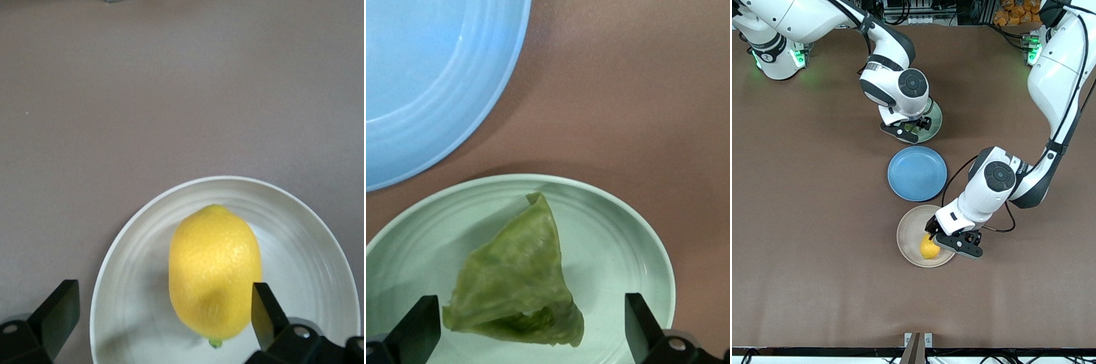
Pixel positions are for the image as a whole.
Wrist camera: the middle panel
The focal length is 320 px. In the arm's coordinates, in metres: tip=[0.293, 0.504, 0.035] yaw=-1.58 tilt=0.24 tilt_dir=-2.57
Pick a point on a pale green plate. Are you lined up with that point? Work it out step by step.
Pale green plate: pixel (617, 240)
Spot straight below the gripper: (532, 298)
Error right in the picture: about 0.055 m
Error up in the picture: about 0.014 m
Picture right, in the arm's axes = (cos(yaw), sin(yaw)) = (cos(-1.58), sin(-1.58)) = (-0.009, -1.000)
Picture up, in the arm's axes = (-sin(yaw), cos(yaw)) = (1.000, -0.009)
Move = error right * picture right + error up * picture up = 0.055 * (-0.009, -1.000) + 0.014 * (1.000, -0.009) = (0.014, -0.055) m
Target = tip + move = (0.293, 0.504) + (0.014, -0.055) = (0.307, 0.449) m
Distance to move = sqrt(0.014^2 + (-0.055)^2) = 0.057 m
Lined up (within 0.02 m)? 0.057 >= 0.02, so no
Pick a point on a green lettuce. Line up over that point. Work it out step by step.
Green lettuce: pixel (515, 284)
Spot straight below the gripper: (532, 298)
Error right in the picture: about -0.009 m
Error up in the picture: about 0.020 m
Picture right, in the arm's axes = (cos(yaw), sin(yaw)) = (cos(-1.58), sin(-1.58)) = (-0.009, -1.000)
Picture up, in the arm's axes = (-sin(yaw), cos(yaw)) = (1.000, -0.009)
Move = error right * picture right + error up * picture up = -0.009 * (-0.009, -1.000) + 0.020 * (1.000, -0.009) = (0.020, 0.009) m
Target = tip + move = (0.293, 0.504) + (0.020, 0.009) = (0.313, 0.513) m
Distance to move = sqrt(0.020^2 + 0.009^2) = 0.022 m
Lined up before the move (within 0.02 m)? 0.022 >= 0.02, so no
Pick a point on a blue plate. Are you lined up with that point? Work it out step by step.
Blue plate: pixel (389, 85)
Spot straight below the gripper: (532, 298)
Error right in the picture: about -0.064 m
Error up in the picture: about 0.107 m
Picture right, in the arm's axes = (cos(yaw), sin(yaw)) = (cos(-1.58), sin(-1.58)) = (-0.009, -1.000)
Picture up, in the arm's axes = (-sin(yaw), cos(yaw)) = (1.000, -0.009)
Move = error right * picture right + error up * picture up = -0.064 * (-0.009, -1.000) + 0.107 * (1.000, -0.009) = (0.108, 0.063) m
Target = tip + move = (0.293, 0.504) + (0.108, 0.063) = (0.401, 0.567) m
Distance to move = sqrt(0.108^2 + 0.063^2) = 0.125 m
Lined up (within 0.02 m)? 0.125 >= 0.02, so no
